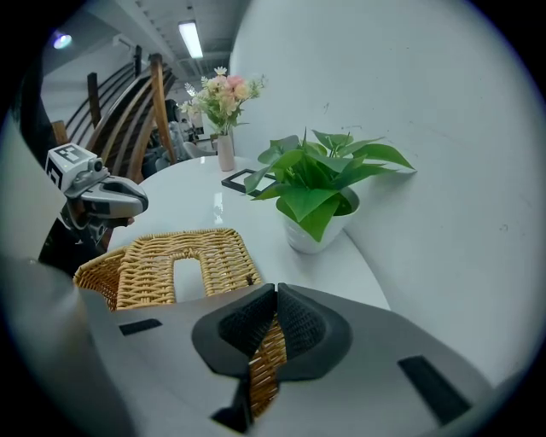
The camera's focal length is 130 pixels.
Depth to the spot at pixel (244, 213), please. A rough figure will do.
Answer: 284 millimetres
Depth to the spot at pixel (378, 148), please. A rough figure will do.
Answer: 116 millimetres
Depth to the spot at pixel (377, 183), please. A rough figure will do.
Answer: 165 millimetres
